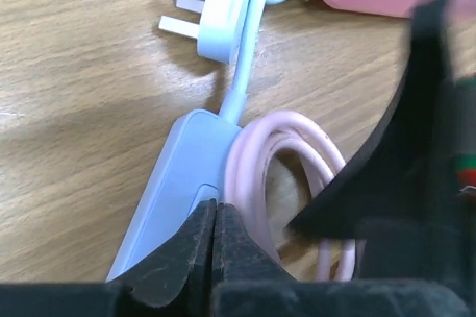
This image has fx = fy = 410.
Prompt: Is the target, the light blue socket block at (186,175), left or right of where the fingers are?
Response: left

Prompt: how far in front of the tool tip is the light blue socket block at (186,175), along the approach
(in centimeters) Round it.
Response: 2 centimeters

